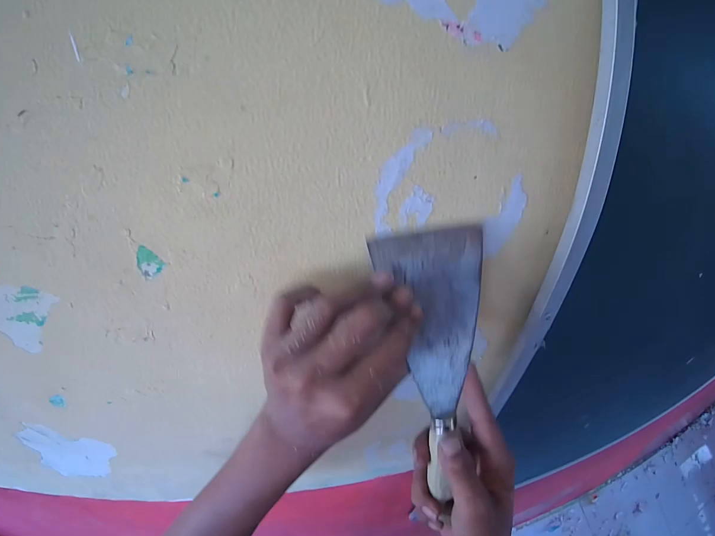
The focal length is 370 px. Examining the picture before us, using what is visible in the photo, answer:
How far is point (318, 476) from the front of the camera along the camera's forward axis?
0.406 meters

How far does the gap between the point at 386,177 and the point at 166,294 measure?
0.146 m

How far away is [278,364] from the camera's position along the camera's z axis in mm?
179

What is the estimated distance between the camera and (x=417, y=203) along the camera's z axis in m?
0.206

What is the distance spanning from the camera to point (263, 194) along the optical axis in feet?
0.601

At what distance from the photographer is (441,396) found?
0.724ft

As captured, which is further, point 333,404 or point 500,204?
point 500,204

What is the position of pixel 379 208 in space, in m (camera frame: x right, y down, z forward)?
(0.012, -0.033, 0.203)

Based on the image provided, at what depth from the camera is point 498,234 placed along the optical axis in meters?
0.230

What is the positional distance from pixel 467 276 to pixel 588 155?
11.0cm

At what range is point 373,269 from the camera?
214 millimetres

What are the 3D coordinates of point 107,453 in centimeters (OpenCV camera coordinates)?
(-27.4, 19.8, 29.4)

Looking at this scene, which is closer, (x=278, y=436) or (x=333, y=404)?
(x=333, y=404)

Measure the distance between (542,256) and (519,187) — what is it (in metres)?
0.066

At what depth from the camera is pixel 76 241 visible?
0.543ft

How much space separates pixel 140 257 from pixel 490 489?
0.260 meters

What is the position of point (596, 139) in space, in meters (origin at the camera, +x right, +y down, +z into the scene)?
(0.139, -0.078, 0.170)

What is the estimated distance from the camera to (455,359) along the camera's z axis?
8.70 inches

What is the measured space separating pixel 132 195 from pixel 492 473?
275mm

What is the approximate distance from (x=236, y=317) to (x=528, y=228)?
20.5 centimetres
